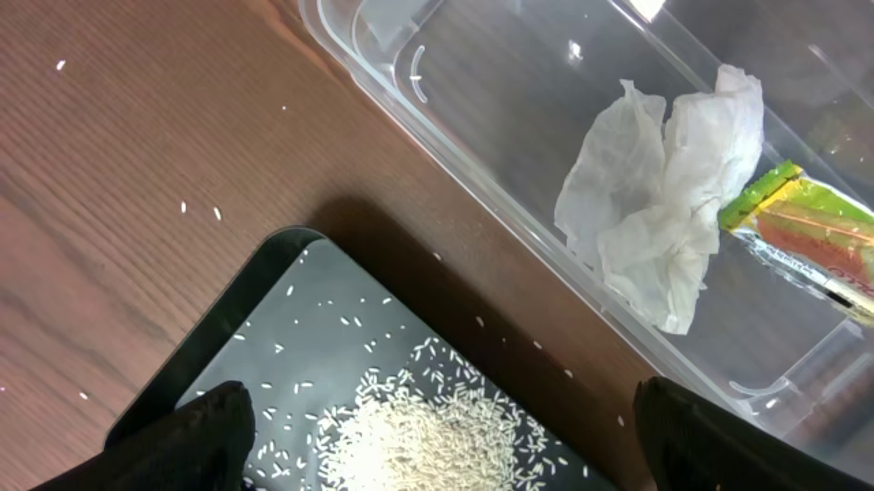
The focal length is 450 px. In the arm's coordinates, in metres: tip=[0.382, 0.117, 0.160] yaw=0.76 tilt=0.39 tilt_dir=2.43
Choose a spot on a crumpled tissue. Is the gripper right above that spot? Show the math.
Crumpled tissue: at (656, 205)
Going straight down, the gripper lands at: (448, 283)
Gap right in the picture ≈ 0.105 m
Gap up in the picture ≈ 0.047 m
Picture right, in the arm's axes = (cos(yaw), sin(yaw)) = (cos(0.76), sin(0.76)) = (0.725, 0.689)
Picture up, in the arm's axes = (-sin(yaw), cos(yaw)) = (-0.689, 0.725)
Move = gap right × picture right + gap up × picture up = 0.105 × (0.725, 0.689) + 0.047 × (-0.689, 0.725) = (0.044, 0.106) m
Goal = tip + move = (0.382, 0.117) + (0.044, 0.106) = (0.426, 0.223) m
Length of the move = √(0.044² + 0.106²) = 0.115 m
Lined up (within 0.02 m)? 0.115 ≥ 0.02, so no
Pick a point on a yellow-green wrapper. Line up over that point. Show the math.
Yellow-green wrapper: at (806, 233)
Going straight down, the gripper lands at: (448, 283)
Gap right in the picture ≈ 0.184 m
Gap up in the picture ≈ 0.033 m
Picture right, in the arm's axes = (cos(yaw), sin(yaw)) = (cos(0.76), sin(0.76)) = (0.725, 0.689)
Picture up, in the arm's axes = (-sin(yaw), cos(yaw)) = (-0.689, 0.725)
Move = gap right × picture right + gap up × picture up = 0.184 × (0.725, 0.689) + 0.033 × (-0.689, 0.725) = (0.111, 0.151) m
Goal = tip + move = (0.382, 0.117) + (0.111, 0.151) = (0.493, 0.268) m
Length of the move = √(0.111² + 0.151²) = 0.187 m
Already lined up (within 0.02 m)? 0.187 ≥ 0.02, so no
